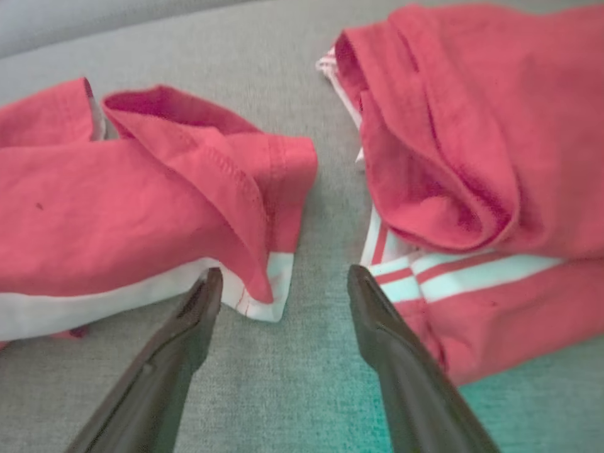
distance camera to the spot at (131, 215) (cm)	10
the spot at (69, 422) z-depth (cm)	10
viewer distance to the spot at (482, 381) (cm)	10
d(the spot at (161, 310), the spot at (69, 422)) (cm)	5
camera-to-spot at (402, 397) distance (cm)	6
